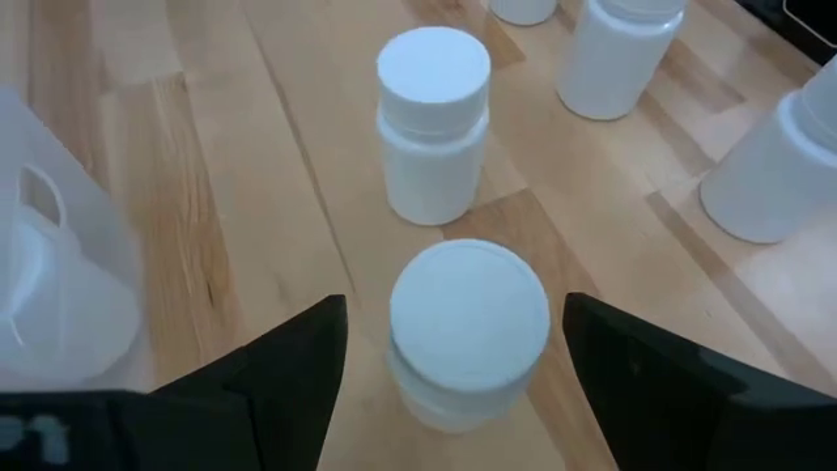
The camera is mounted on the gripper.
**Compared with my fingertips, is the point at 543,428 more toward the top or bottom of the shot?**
The point at 543,428 is nearer the bottom of the shot than the fingertips.

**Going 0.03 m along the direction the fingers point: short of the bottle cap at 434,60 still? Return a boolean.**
true

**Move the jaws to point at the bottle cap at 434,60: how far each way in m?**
To aim the arm at the bottle cap at 434,60, jog it 0.006 m left and 0.063 m up.

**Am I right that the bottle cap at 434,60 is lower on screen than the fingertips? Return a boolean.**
False.

